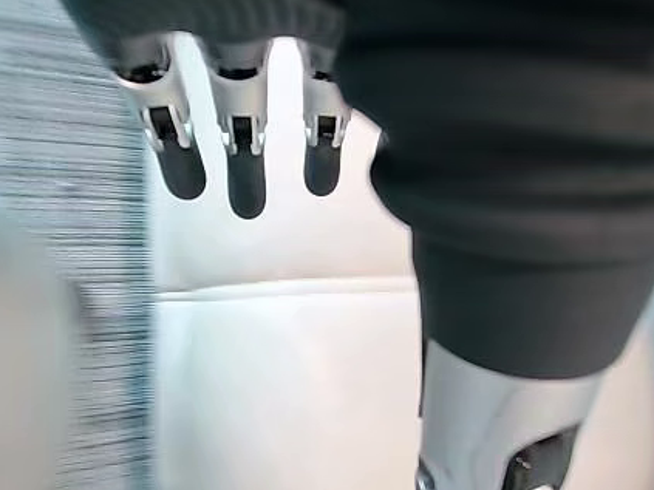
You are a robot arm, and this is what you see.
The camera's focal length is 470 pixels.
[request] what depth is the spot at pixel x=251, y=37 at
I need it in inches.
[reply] 3.1
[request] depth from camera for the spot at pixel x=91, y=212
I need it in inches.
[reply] 21.4
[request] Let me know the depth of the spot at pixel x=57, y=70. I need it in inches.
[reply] 21.9
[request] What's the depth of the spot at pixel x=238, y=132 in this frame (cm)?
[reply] 15.7
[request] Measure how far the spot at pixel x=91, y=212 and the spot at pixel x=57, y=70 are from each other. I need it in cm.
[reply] 16.6
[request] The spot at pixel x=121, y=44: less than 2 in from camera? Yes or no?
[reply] no
